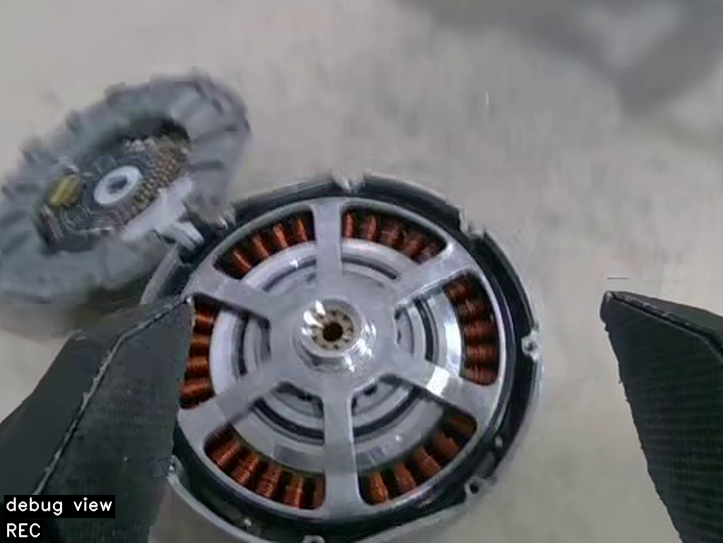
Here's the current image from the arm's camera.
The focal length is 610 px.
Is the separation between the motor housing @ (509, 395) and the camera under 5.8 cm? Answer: No
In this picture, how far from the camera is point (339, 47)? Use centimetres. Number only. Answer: 22.8
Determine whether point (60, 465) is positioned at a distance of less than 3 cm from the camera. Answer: No
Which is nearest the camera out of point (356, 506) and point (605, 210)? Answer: point (356, 506)
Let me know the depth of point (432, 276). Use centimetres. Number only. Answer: 15.0
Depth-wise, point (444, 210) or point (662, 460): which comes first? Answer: point (662, 460)
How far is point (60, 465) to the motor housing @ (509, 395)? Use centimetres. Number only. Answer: 10.3
